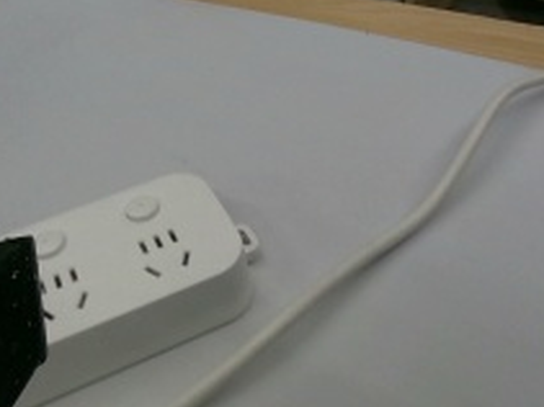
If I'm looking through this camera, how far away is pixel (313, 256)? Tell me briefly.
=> Estimated at 25.4cm.
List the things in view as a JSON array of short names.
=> ["white power strip", "white cable", "pale table surface", "wooden edge", "black gripper finger"]
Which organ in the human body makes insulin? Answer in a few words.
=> The pancreas
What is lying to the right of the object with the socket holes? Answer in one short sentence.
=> A long pale cable lies to its right on the same surface.
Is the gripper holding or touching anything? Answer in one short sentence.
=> It isn't clear, but the dark finger at the left edge overlaps the power strip in view and doesn't appear to be gripping it.
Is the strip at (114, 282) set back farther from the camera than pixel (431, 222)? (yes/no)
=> no
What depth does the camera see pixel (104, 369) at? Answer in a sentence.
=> It's 21.0cm away.
